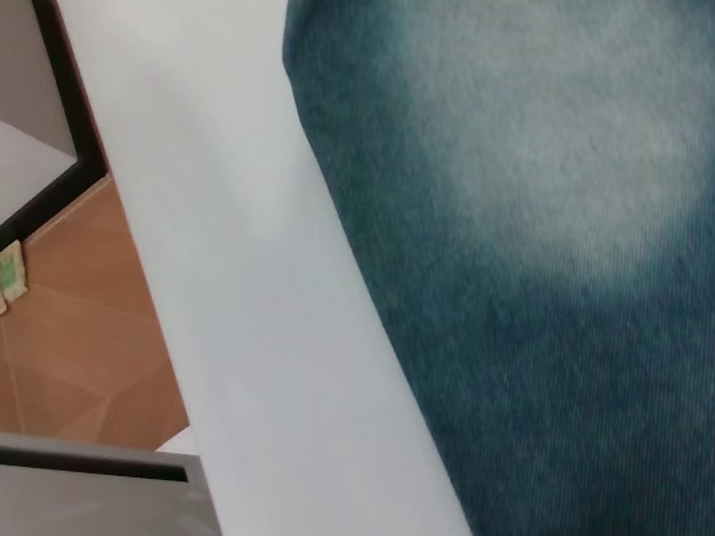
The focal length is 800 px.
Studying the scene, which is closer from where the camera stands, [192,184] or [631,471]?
[631,471]

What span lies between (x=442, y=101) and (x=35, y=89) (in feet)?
4.47

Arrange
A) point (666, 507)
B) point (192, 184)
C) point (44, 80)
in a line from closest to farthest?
1. point (666, 507)
2. point (192, 184)
3. point (44, 80)

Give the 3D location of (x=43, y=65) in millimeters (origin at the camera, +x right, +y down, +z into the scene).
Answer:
(-601, -388, 1539)

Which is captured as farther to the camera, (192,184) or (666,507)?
(192,184)

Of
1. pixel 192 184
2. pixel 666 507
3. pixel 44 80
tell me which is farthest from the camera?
pixel 44 80

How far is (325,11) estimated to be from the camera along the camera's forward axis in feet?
1.02

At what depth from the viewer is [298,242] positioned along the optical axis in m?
0.29

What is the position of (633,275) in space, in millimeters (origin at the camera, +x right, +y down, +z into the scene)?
(80, 2, 236)

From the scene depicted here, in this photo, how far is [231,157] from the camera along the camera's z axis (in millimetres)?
321

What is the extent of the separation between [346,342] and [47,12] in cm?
162.9

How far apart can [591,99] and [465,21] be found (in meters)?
0.06

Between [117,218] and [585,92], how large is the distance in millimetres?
1284

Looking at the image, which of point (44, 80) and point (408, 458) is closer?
point (408, 458)

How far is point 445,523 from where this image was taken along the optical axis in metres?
0.24

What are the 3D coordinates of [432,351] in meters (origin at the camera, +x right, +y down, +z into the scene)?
(0.024, 0.027, 0.258)

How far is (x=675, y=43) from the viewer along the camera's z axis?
24.8cm

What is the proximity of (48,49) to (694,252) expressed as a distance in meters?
1.58

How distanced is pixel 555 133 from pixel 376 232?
0.222ft

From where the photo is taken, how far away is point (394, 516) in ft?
0.82

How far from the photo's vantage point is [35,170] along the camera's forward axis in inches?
56.71

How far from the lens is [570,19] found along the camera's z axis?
0.27m

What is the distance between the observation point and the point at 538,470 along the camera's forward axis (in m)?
0.23
